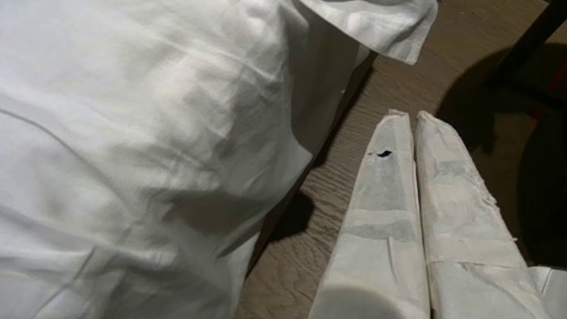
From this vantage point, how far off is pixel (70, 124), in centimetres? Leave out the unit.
24.1
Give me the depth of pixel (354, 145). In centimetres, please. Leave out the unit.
85.4
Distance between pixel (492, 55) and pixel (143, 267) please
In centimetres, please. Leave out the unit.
82.5
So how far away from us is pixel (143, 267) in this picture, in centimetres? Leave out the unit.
27.0
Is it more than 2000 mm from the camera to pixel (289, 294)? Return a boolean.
false
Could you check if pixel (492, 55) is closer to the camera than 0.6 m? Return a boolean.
false
